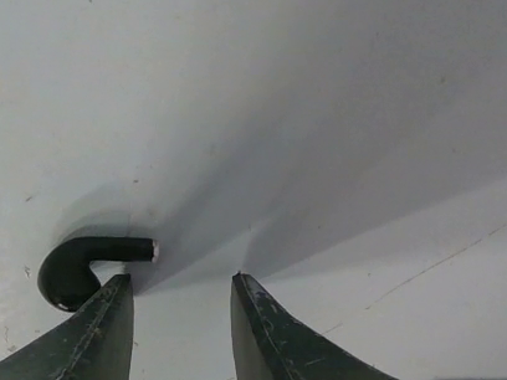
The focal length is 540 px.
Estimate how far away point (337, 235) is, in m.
0.148
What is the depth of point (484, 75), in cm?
12.4
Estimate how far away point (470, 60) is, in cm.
12.2
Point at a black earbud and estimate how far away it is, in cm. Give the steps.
Pixel: (67, 281)
Opposite edges: (41, 294), (130, 237)
Apparent span = √((130 - 41)² + (294 - 237)²) = 106 px
True span ≈ 3.0 cm
Distance = focal length × true span / apparent span = 540 × 3.0 / 106 = 15.3 cm
